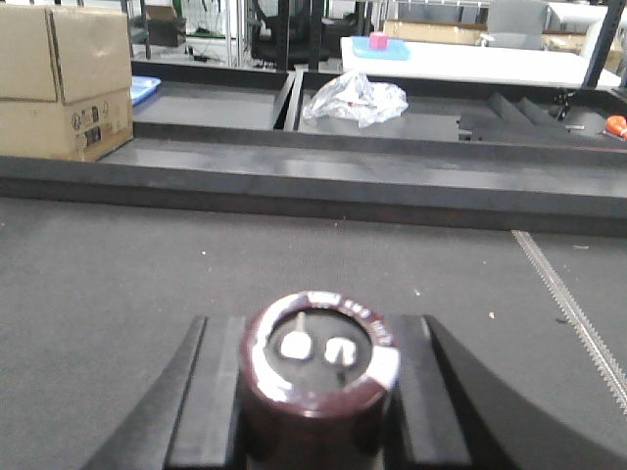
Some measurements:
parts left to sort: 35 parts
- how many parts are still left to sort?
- there are 35 parts left to sort.
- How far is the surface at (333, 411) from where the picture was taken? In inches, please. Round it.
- approximately 3 inches
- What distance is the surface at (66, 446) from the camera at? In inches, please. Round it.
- approximately 17 inches
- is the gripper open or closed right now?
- partly closed, around something
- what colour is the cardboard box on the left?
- it's a light brown.
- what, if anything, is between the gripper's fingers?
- a dark reddish cylinder with a pale rim and two whitish spots on its top end.
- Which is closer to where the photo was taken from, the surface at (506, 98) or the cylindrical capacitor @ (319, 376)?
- the cylindrical capacitor @ (319, 376)
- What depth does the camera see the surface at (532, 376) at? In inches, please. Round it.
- approximately 22 inches
